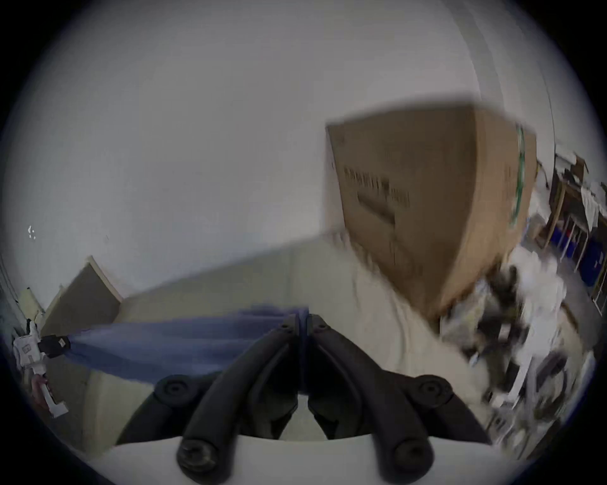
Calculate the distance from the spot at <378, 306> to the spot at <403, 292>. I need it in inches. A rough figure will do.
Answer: approx. 4 inches
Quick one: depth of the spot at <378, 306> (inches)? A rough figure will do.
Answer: approx. 17 inches
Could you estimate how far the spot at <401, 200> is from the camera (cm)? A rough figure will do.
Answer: approx. 36 centimetres
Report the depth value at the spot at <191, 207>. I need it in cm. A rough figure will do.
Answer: approx. 66 centimetres
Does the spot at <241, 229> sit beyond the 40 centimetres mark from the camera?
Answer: yes
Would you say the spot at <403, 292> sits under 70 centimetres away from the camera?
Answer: yes
